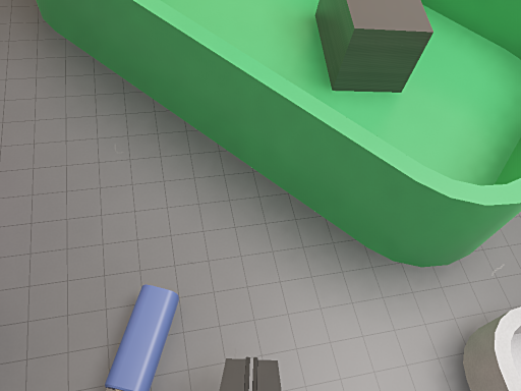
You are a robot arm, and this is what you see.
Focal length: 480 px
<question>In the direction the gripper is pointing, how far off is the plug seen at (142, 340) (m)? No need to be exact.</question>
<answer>0.02 m from the fingertips.</answer>
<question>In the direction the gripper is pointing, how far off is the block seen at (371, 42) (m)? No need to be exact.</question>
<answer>0.12 m from the fingertips.</answer>
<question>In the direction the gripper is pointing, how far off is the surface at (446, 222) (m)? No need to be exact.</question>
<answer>0.04 m from the fingertips.</answer>
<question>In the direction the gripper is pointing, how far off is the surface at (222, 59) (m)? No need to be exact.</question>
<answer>0.07 m from the fingertips.</answer>
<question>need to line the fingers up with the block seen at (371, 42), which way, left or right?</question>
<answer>Looks like right.</answer>
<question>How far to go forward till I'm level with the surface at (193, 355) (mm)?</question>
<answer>Something like 26 mm.</answer>
